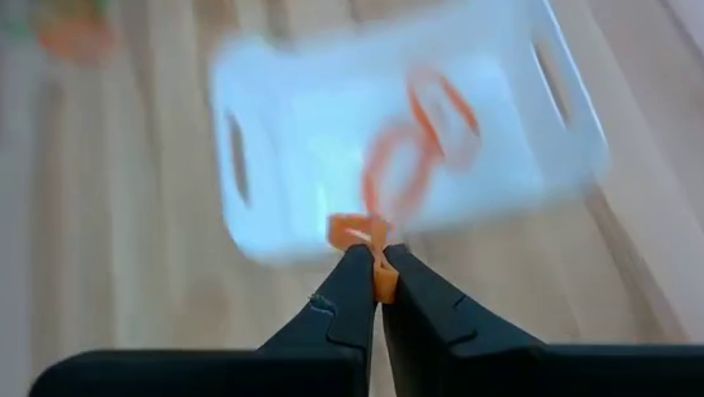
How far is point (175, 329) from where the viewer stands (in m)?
0.294

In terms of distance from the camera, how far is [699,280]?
0.806ft

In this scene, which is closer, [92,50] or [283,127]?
[283,127]

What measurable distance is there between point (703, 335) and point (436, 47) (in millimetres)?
248

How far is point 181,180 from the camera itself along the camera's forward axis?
0.327 m

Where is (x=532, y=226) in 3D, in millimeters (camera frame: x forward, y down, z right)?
(271, 18, 116)

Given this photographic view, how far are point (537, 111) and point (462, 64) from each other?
64 millimetres

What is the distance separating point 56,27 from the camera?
398mm

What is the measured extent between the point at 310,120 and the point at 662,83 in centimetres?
24.4

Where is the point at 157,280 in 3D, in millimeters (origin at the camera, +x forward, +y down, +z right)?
(306, 61, -144)

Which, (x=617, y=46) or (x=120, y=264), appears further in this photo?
(x=120, y=264)

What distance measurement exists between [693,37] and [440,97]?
0.569 feet

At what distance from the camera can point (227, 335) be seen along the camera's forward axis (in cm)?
28.6

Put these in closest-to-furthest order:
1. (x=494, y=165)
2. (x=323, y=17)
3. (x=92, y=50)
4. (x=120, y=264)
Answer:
(x=494, y=165), (x=120, y=264), (x=323, y=17), (x=92, y=50)

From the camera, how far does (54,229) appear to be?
1.101 feet

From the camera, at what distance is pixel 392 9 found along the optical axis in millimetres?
335

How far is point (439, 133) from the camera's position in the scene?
29.4 cm

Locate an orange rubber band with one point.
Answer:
(365,234)
